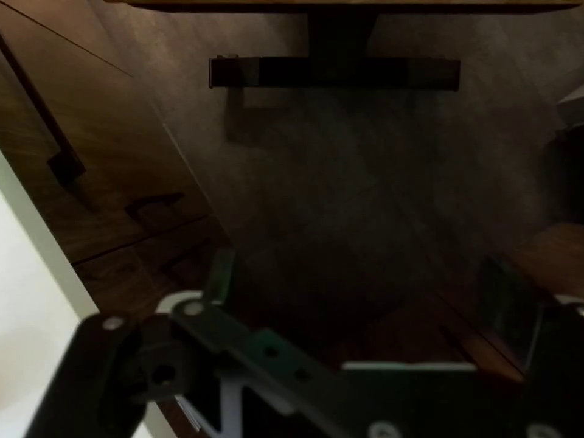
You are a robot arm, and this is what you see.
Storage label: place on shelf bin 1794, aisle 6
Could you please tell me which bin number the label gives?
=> The label gives bin number 1794.
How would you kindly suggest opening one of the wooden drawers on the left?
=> Grip its dark handle and pull gently.
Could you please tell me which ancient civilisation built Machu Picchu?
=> The Inca civilisation
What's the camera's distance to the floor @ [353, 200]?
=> 4.1 ft
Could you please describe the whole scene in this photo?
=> This is a dimly lit indoor view looking down at a dark, brownish-grey floor, with wooden cabinet fronts with dark handles on the left and the dark foot of a piece of furniture at the top. Part of a bright white surface shows at the left edge. Dark gripper parts fill much of the bottom of the picture.
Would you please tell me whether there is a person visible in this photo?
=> No, there is no person visible in the photo.
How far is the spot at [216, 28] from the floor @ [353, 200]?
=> 2.0 ft
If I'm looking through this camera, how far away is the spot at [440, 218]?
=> 4.1 ft
